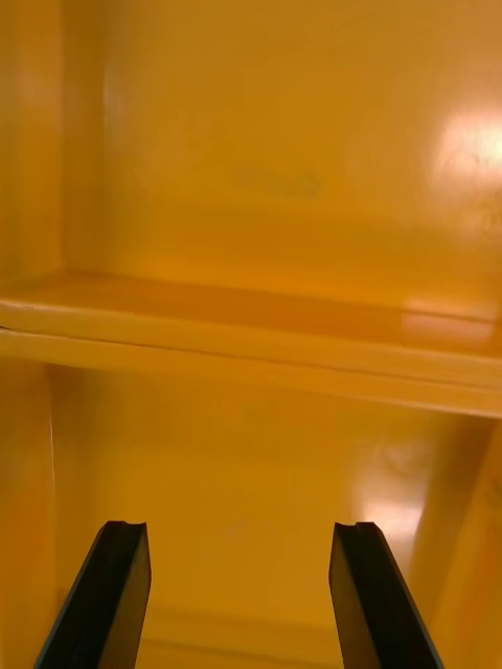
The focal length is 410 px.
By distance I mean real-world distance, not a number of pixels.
> What's the as-the-crow-flies distance from the spot at pixel column 438, row 263 to the spot at pixel column 128, row 21?
About 220 millimetres.
> Which lies at the greater depth: the spot at pixel column 400, row 486 or the spot at pixel column 440, row 243?
The spot at pixel column 400, row 486.
> What's the camera depth reading for the spot at pixel column 128, row 21?
About 219 millimetres.
> What is the depth value of the spot at pixel column 73, row 368?
About 277 millimetres.
> Give me the range from the camera to the spot at pixel column 438, row 263.
About 246 millimetres.
